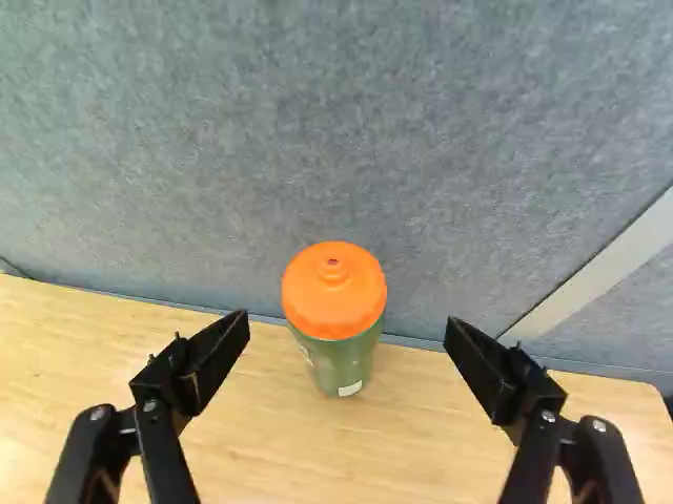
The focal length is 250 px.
Question: Determine the physical width of the orange lid. Report lengths in m. Number only.
Answer: 0.068

Question: Please tell me the depth of the orange lid as seen from the camera. Report lengths in m. Number only.
Answer: 0.152

